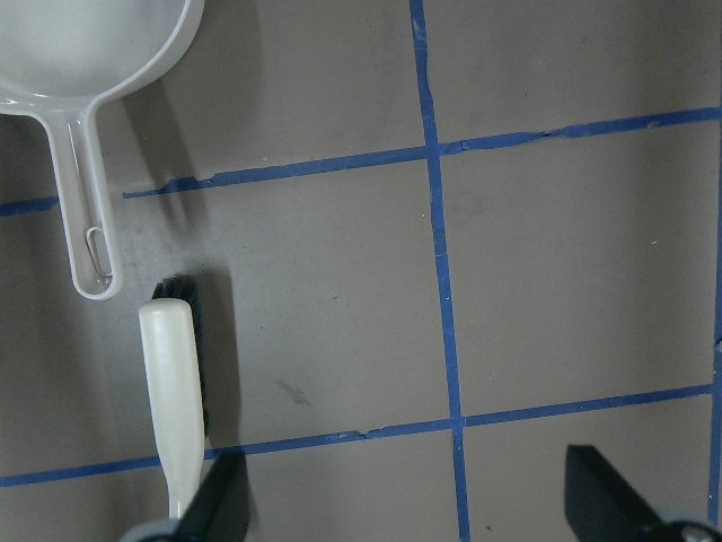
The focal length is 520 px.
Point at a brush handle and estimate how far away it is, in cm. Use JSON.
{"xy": [166, 318], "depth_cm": 38.5}
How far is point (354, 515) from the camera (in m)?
0.490
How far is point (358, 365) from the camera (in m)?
0.458
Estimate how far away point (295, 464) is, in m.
0.478
